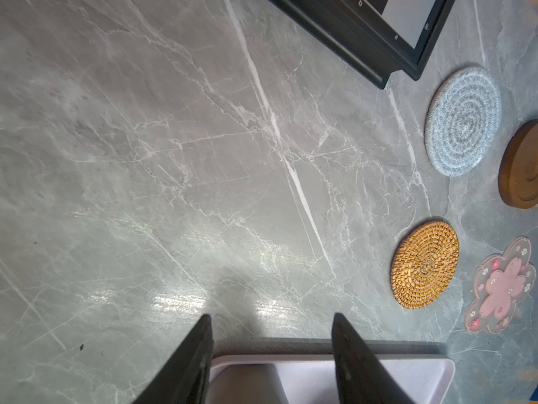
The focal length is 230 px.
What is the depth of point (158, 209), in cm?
17.2
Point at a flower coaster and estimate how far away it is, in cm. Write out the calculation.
Pixel: (506, 275)
Opposite edges: (487, 329), (519, 237)
Size in the image = √((519 - 487)² + (329 - 237)²) = 97 px
True size ≈ 14.4 cm
Depth = focal length × true size / size in the image = 230 × 14.4 / 97 = 34.1 cm
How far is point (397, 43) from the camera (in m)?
0.16
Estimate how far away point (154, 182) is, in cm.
16.7
